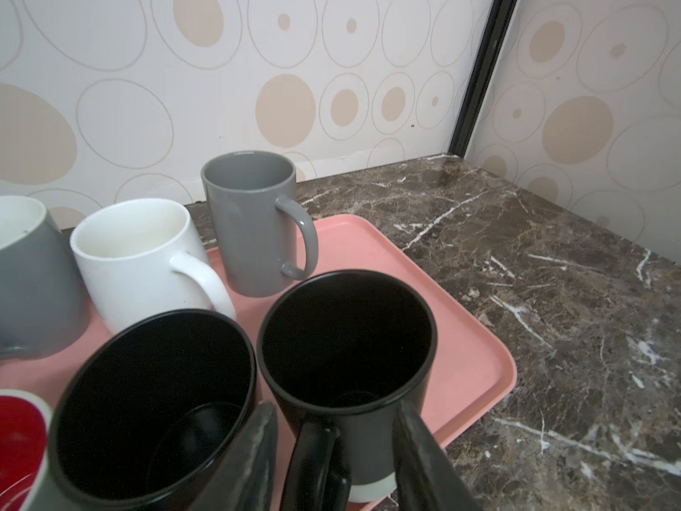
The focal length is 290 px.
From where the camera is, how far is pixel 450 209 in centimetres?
46.3

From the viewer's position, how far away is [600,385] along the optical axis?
0.253 m

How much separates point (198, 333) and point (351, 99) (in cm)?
47.5

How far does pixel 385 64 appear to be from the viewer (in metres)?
0.510

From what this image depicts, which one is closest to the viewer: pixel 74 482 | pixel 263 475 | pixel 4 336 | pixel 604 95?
pixel 263 475

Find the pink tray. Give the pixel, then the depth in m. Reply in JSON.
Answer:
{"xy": [473, 371], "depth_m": 0.250}

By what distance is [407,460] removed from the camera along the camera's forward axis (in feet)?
0.249

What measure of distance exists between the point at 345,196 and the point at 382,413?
0.383m

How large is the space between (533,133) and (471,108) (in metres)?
0.137

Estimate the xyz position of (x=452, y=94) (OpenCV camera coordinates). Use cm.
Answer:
(24.2, -32.6, 62.5)

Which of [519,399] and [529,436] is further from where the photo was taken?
[519,399]

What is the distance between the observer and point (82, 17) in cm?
30.0

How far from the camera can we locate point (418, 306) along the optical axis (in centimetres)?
15.3

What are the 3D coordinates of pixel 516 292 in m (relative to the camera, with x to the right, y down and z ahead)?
(0.201, 0.039, 0.332)

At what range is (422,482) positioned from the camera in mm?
65

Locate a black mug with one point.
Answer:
(349,345)

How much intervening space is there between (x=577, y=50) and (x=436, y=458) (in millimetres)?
667

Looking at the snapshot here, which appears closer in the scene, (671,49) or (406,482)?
(406,482)

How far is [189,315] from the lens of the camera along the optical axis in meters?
0.154
